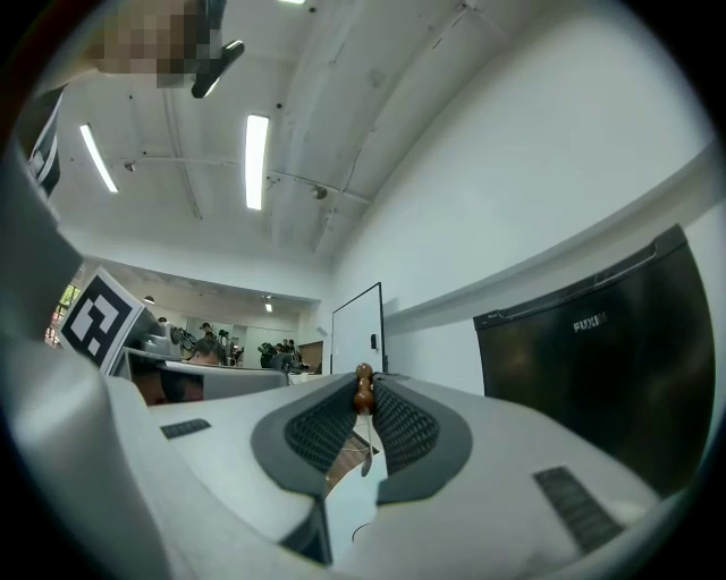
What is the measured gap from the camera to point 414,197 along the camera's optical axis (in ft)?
4.374

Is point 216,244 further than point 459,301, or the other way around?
point 216,244

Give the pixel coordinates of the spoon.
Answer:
(364, 390)

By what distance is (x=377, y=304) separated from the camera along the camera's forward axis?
4.344 ft

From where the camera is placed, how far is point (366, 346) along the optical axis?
4.474 feet

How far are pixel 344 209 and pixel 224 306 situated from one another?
17.412 feet

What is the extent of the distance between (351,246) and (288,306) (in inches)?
156.48

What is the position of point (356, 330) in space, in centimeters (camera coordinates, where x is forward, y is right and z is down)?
(157.5, -6.5, 38.7)

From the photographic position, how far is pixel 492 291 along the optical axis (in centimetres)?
81.8

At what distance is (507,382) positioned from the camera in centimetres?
22.3

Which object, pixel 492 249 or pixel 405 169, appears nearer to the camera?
pixel 492 249

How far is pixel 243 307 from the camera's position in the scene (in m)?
5.023

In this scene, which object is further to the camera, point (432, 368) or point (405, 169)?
point (405, 169)

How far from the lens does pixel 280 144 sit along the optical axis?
146.6cm

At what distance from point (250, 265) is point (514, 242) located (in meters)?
3.425

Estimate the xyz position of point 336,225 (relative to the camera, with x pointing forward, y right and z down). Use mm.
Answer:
(2607, -434, -1000)

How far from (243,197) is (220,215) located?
79.0cm

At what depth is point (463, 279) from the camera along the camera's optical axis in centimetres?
85.3
